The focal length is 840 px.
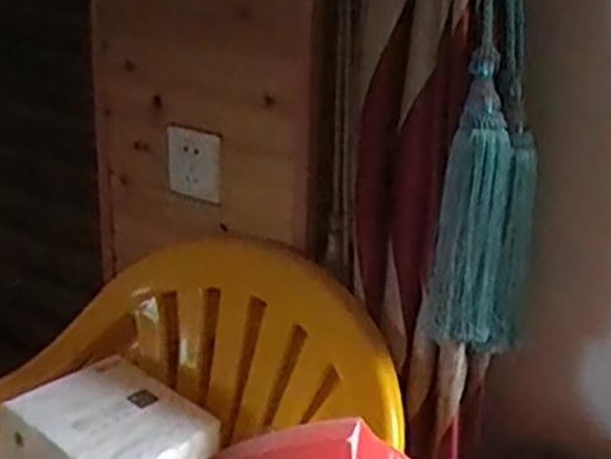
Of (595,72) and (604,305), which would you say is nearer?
(595,72)

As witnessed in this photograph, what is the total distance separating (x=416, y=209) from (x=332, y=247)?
14.1 cm

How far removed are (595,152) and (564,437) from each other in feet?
1.067

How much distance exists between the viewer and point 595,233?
2.765 feet

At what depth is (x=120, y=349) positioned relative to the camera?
1.040 m

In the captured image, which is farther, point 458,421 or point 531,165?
point 458,421

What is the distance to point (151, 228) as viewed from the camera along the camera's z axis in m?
1.018

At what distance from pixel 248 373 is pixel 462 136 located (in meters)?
0.363

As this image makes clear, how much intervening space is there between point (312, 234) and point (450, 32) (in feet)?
0.921

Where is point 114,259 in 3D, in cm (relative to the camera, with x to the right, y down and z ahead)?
(-23.0, 3.6, 101.6)

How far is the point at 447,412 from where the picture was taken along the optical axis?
2.702 ft

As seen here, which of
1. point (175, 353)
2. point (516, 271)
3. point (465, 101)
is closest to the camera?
point (465, 101)

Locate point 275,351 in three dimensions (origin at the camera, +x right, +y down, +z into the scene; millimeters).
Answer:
(-32, 131, 900)

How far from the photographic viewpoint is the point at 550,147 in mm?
804

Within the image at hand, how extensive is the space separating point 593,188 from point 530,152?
13.2 cm

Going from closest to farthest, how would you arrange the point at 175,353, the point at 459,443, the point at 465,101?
the point at 465,101
the point at 459,443
the point at 175,353

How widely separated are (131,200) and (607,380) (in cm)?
55.8

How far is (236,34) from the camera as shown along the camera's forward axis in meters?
0.799

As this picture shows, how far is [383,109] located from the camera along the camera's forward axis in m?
0.751

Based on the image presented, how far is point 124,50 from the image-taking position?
828 millimetres

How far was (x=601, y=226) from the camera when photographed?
0.837m

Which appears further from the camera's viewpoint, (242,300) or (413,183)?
(242,300)

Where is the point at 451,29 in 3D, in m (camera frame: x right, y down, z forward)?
(0.120, -0.164, 0.680)
